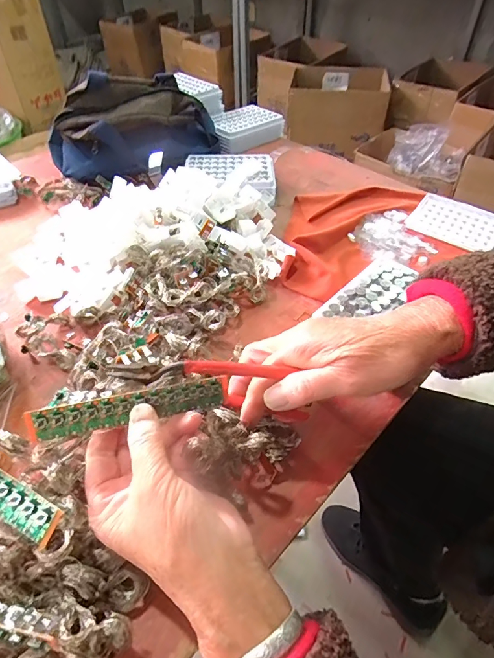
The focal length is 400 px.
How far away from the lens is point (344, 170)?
2.057 feet

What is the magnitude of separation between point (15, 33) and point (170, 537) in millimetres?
2090

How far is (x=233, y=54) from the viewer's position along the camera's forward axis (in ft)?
5.616

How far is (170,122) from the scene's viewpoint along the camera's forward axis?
58.6 cm

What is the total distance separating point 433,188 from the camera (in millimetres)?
1277

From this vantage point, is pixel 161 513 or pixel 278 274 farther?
pixel 278 274

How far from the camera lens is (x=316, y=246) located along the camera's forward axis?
1.544 feet

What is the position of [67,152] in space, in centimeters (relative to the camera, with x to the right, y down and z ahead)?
(-25.7, -25.3, 57.3)

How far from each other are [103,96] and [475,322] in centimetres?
57.2

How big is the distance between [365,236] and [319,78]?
1418mm

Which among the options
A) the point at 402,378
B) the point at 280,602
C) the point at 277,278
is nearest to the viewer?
the point at 280,602

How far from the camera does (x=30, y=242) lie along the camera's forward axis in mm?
480

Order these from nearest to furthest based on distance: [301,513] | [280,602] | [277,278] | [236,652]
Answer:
[236,652]
[280,602]
[301,513]
[277,278]

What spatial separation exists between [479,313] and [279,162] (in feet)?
1.559

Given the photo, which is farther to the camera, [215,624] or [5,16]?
[5,16]

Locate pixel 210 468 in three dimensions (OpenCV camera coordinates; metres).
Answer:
(-0.024, 0.090, 0.258)

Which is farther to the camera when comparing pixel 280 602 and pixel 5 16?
pixel 5 16

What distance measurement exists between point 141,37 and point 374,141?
1.525 m

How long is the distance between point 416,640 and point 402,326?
0.674 metres

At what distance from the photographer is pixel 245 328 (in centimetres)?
39.7

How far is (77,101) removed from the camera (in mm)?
561

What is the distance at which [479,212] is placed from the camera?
54.0 cm

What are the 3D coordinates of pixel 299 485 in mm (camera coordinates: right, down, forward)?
(39, 116, 298)
